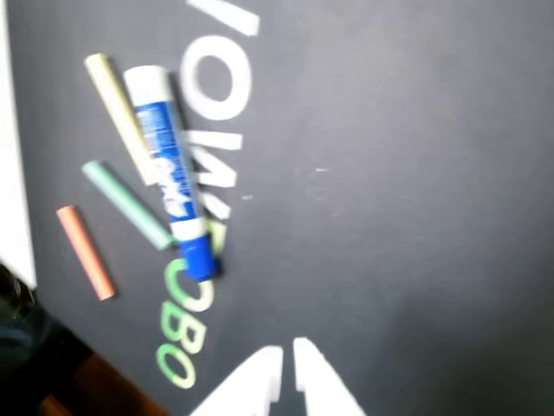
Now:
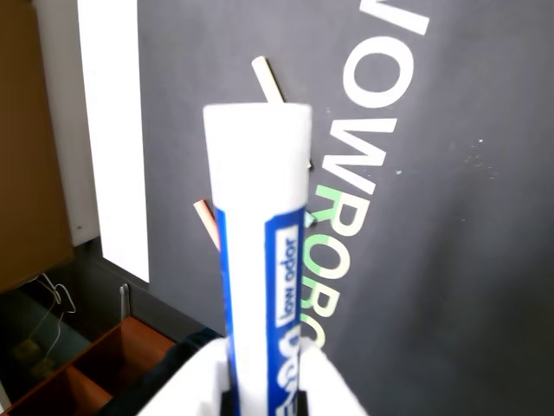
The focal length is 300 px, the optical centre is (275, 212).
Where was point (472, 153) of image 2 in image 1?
[314, 182]
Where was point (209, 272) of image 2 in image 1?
[87, 290]
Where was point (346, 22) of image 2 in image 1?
[179, 15]
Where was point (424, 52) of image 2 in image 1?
[258, 58]
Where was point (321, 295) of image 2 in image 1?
[189, 328]
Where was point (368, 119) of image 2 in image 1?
[212, 132]
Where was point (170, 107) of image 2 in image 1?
[32, 102]
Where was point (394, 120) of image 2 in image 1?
[237, 136]
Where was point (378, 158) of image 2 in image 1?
[229, 178]
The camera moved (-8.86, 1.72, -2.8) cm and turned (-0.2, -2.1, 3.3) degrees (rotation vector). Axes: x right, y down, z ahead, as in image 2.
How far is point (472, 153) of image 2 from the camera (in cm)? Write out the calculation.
Same point in image 1: (314, 182)
Lens distortion: small
Without the rotation = (314, 182) rotated by (0.2, 2.1, -3.3) degrees = (323, 178)
Shift in x = 323 - 472 = -149 px
Pixels from centre = 323 - 275 = 48 px
Depth = (focal length * move right - pixels from centre * move ahead) / shift = (300 * (-8.86) - 48 * (-2.8)) / (-149) = (-2658 - (-134.4)) / (-149) = -2523.6 / (-149) = 16.9 cm
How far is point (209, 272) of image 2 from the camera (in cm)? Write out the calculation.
Same point in image 1: (87, 290)
Lens distortion: small
Without the rotation = (87, 290) rotated by (0.2, 2.1, -3.3) degrees = (107, 297)
Shift in x = 107 - 209 = -102 px
Pixels from centre = 107 - 275 = -168 px
Depth = (focal length * move right - pixels from centre * move ahead) / shift = (300 * (-8.86) - (-168) * (-2.8)) / (-102) = (-2658 - 470.4) / (-102) = -3128.4 / (-102) = 30.7 cm
